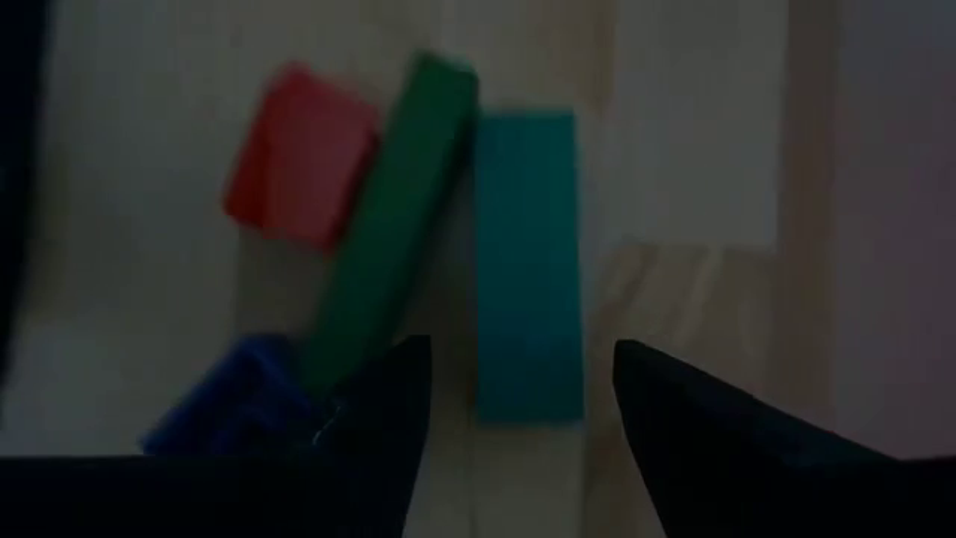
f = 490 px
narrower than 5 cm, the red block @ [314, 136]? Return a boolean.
True
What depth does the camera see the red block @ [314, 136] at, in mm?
93 mm
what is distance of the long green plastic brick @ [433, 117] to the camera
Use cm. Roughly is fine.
10 cm
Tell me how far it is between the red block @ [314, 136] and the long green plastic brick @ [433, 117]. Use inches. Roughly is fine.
1 in
